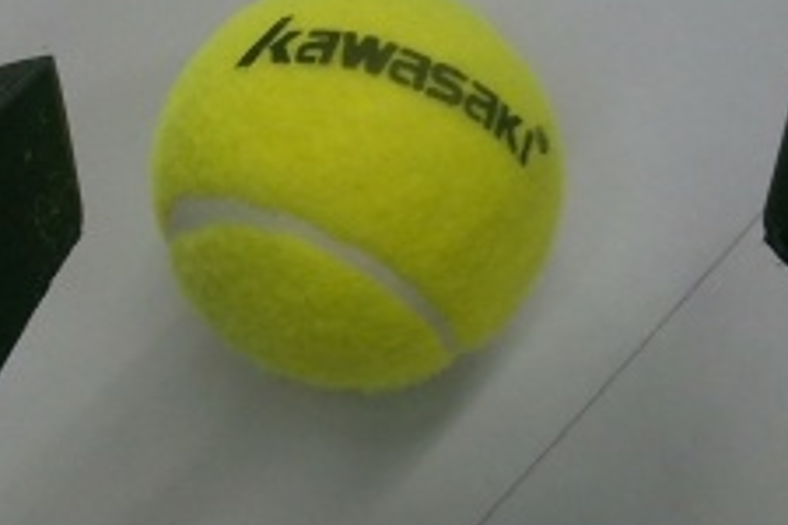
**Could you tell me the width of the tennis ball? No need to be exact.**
61 millimetres.

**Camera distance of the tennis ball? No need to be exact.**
95 millimetres.

